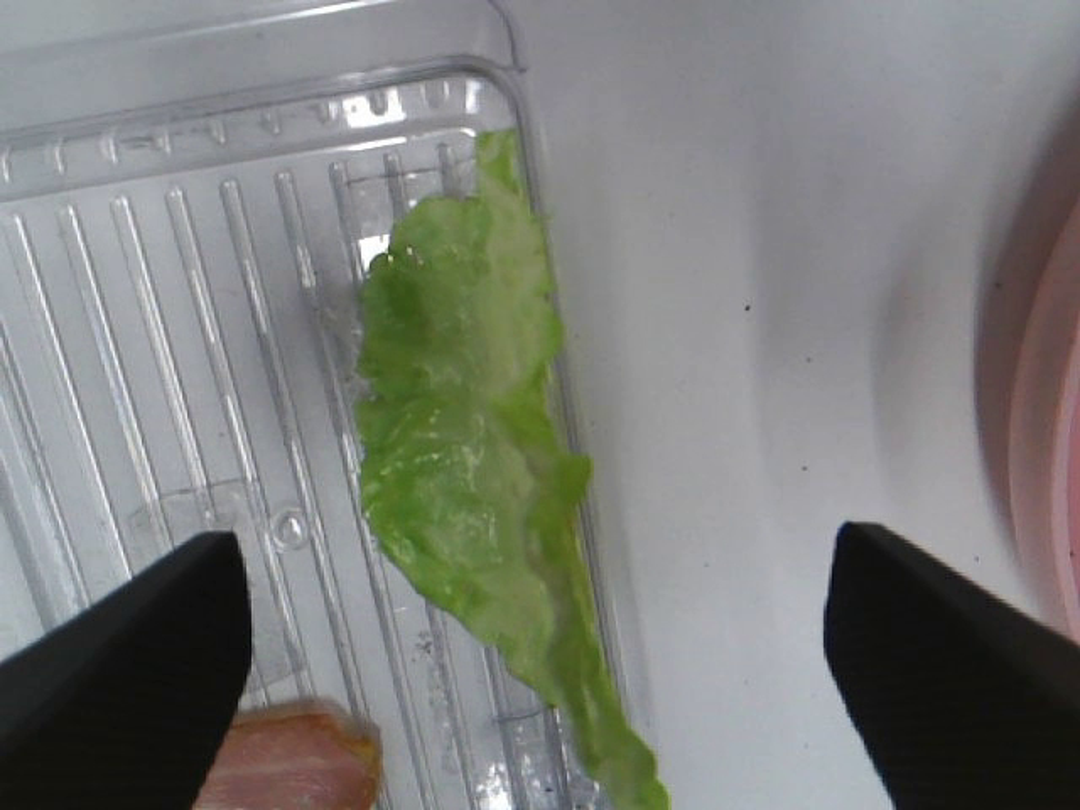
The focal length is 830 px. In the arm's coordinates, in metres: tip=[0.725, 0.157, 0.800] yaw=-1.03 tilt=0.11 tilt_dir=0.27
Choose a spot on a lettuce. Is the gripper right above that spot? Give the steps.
Lettuce: at (464, 458)
Where the gripper would land: (524, 460)
Gap right in the picture ≈ -0.013 m
Gap up in the picture ≈ 0.000 m
Picture right, in the arm's axes = (cos(yaw), sin(yaw)) = (cos(-1.03), sin(-1.03)) = (0.515, -0.857)
Picture up, in the arm's axes = (-sin(yaw), cos(yaw)) = (0.857, 0.515)
Move = gap right × picture right + gap up × picture up = -0.013 × (0.515, -0.857) + 0.000 × (0.857, 0.515) = (-0.007, 0.011) m
Goal = tip + move = (0.725, 0.157) + (-0.007, 0.011) = (0.718, 0.168) m
Length of the move = √((-0.007)² + 0.011²) = 0.013 m
Lined up (within 0.02 m)? 0.013 < 0.02, so yes
